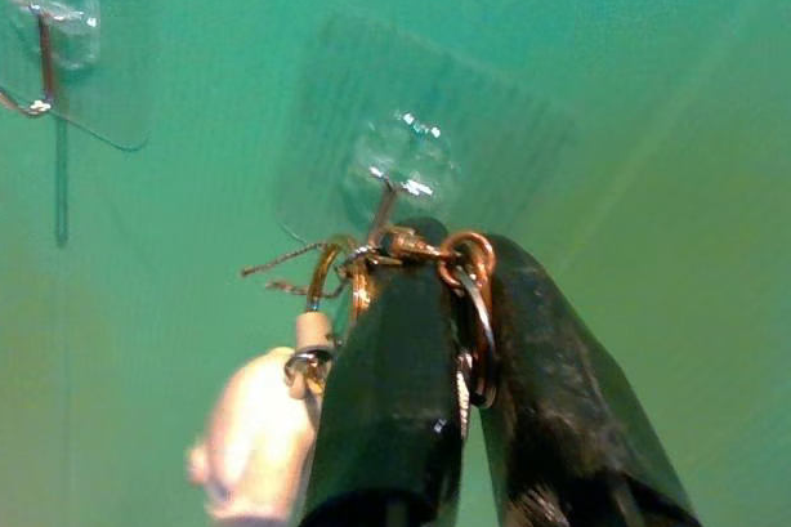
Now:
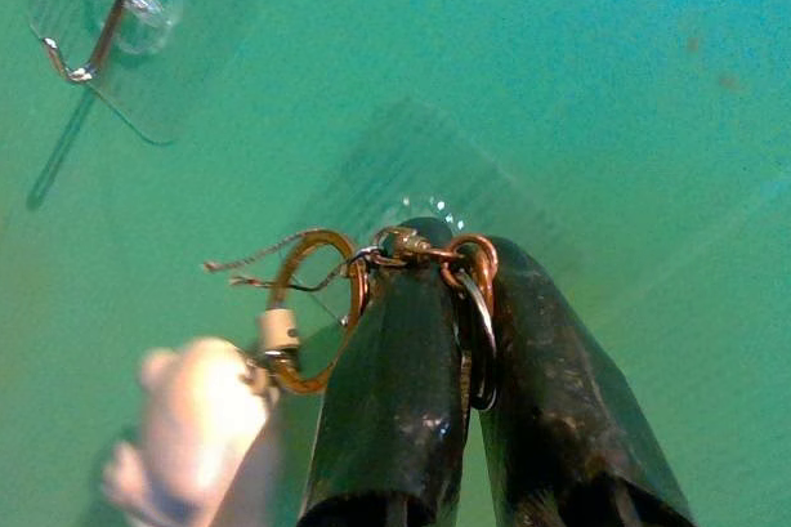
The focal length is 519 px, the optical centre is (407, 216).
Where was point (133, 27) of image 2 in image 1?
[64, 42]
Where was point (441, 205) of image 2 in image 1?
[408, 117]
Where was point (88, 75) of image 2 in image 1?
[46, 105]
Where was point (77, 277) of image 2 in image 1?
[123, 296]
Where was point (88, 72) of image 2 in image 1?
[46, 102]
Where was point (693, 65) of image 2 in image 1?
out of view
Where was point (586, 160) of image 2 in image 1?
[542, 10]
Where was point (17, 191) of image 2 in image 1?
[45, 234]
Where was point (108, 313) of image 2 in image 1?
[160, 320]
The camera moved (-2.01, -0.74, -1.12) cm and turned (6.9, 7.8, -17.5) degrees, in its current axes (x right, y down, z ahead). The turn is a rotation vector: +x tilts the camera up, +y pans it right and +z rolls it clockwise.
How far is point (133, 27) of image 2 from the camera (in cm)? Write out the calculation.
In image 1: (64, 42)
Lens distortion: small
With the camera's turn undone = (64, 42) rotated by (-6.9, -7.8, 17.5) degrees = (38, -14)
Disparity in x = 38 − 133 = -95 px
Pixels from centre = 38 − 407 = -369 px
Depth = (focal length × move right − pixels from centre × move ahead) ÷ disparity = (519 × (-2.01) − (-369) × (-1.12)) ÷ (-95) = (-1043.19 − 413.28) ÷ (-95) = -1456.47 ÷ (-95) = 15.3 cm
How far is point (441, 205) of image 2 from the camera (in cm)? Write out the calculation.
In image 1: (408, 117)
Lens distortion: small
With the camera's turn undone = (408, 117) rotated by (-6.9, -7.8, 17.5) degrees = (359, 174)
Disparity in x = 359 − 441 = -82 px
Pixels from centre = 359 − 407 = -48 px
Depth = (focal length × move right − pixels from centre × move ahead) ÷ disparity = (519 × (-2.01) − (-48) × (-1.12)) ÷ (-82) = (-1043.19 − 53.76) ÷ (-82) = -1096.95 ÷ (-82) = 13.4 cm
